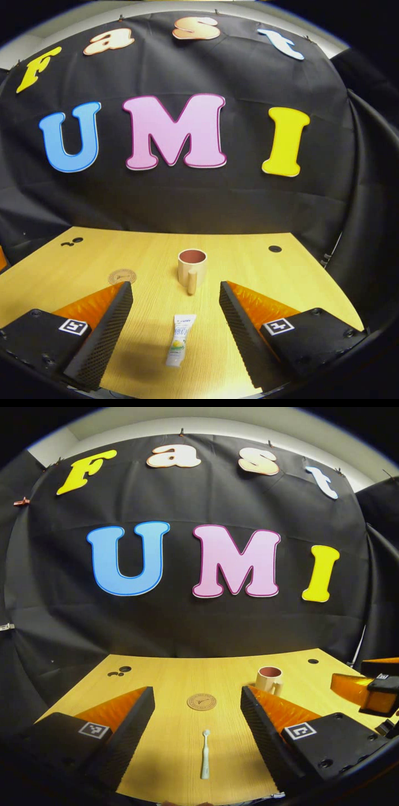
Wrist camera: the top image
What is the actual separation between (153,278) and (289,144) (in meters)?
0.71

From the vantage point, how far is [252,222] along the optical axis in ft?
2.43

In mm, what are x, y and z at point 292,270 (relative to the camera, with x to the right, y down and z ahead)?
(309, 251, 479)

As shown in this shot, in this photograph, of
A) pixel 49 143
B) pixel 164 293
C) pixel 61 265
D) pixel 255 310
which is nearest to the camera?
pixel 255 310

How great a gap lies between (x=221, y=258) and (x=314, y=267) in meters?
0.34

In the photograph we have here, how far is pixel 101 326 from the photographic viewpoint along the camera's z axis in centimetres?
6.3

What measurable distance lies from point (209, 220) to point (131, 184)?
35.6cm

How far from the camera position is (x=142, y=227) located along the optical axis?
756mm

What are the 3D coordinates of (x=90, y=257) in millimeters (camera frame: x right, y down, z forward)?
(-395, 244, 536)

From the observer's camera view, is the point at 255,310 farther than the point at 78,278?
No

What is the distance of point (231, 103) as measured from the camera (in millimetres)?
546

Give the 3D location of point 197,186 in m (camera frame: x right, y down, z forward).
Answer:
(-0.006, -0.055, 0.664)

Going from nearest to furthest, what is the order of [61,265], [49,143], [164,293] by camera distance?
1. [164,293]
2. [61,265]
3. [49,143]

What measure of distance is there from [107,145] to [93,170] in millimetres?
128

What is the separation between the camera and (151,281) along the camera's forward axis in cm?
45.1

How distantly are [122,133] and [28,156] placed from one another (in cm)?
53.6

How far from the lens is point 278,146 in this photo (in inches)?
23.85

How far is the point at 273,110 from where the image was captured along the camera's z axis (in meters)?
0.55

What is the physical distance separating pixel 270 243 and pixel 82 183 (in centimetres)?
82.7

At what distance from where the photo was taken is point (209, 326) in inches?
11.65

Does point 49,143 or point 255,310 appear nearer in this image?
point 255,310

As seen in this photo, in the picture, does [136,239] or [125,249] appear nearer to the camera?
[125,249]

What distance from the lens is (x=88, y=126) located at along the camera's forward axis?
0.52 m
